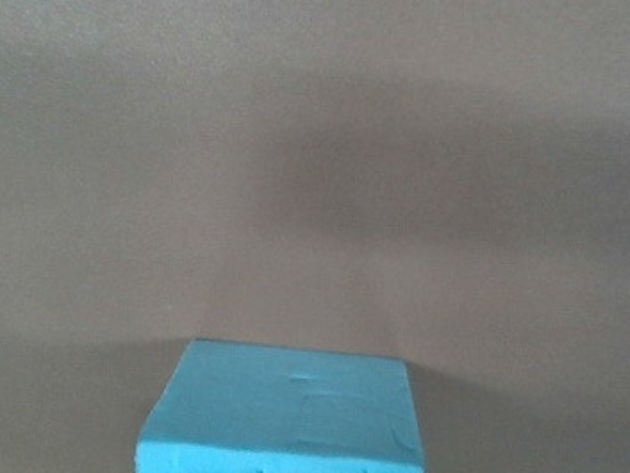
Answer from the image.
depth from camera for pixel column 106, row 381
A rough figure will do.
Estimated at 8 inches.
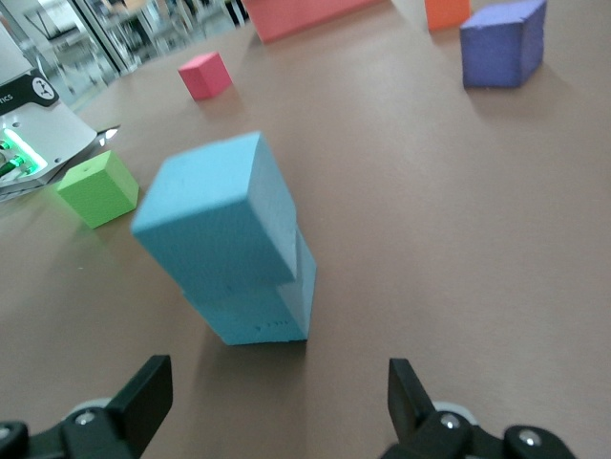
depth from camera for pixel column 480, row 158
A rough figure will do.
Estimated at 12 inches.
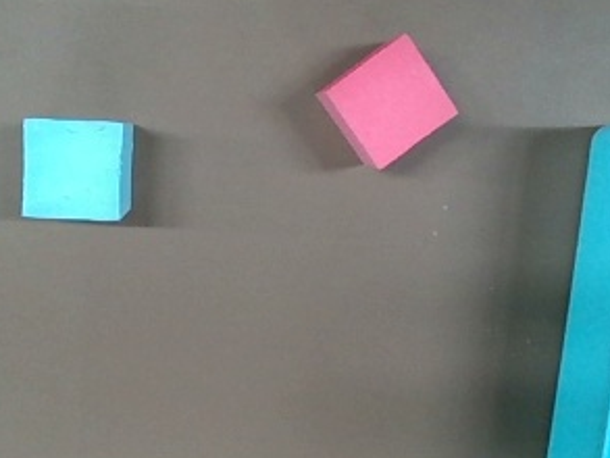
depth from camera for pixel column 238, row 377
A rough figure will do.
Estimated at 23 inches.
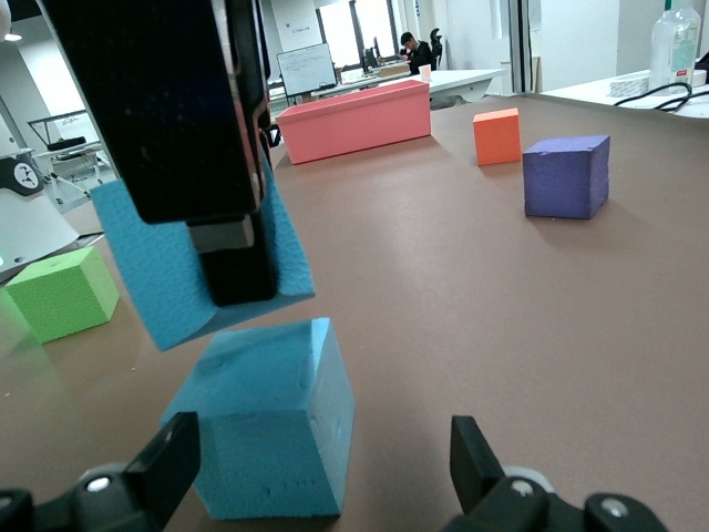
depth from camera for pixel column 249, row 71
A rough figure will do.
Estimated at 5 inches.
